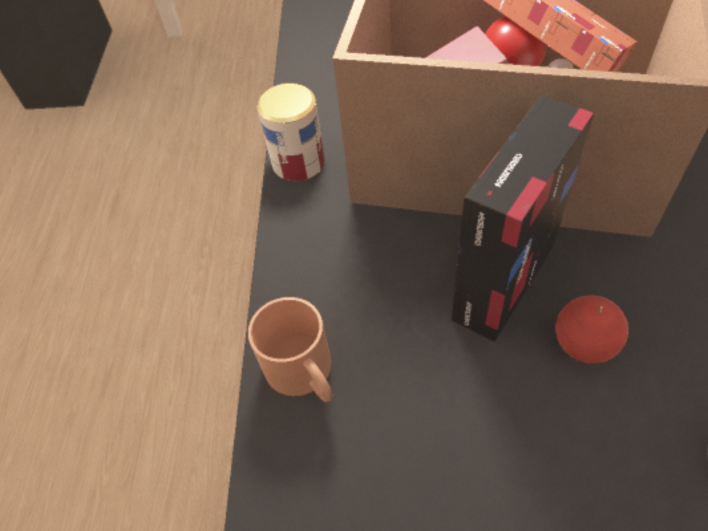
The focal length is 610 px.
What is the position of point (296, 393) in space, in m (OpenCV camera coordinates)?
(-0.061, 0.137, 0.648)

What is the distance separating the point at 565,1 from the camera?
708 millimetres

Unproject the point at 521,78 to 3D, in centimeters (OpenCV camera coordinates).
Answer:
(16.6, -18.5, 60.6)

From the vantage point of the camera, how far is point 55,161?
2.15 metres

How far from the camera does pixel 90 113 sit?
2.29m

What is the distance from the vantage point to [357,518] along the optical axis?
1.875ft

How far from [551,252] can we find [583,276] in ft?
0.16

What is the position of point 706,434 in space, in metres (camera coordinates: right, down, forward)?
(0.350, 0.168, 0.591)

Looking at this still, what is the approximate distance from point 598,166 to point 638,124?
0.07 metres

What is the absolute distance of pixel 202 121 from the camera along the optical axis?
2.21m

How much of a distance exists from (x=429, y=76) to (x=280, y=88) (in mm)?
239

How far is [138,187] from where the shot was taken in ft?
6.68

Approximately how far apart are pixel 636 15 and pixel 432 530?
675 millimetres

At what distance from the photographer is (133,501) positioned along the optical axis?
1419 mm

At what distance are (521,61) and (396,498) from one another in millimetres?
533

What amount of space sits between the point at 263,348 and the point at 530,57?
47.6 centimetres

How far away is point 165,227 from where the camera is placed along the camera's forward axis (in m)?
1.92

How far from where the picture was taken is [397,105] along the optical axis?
66.7cm
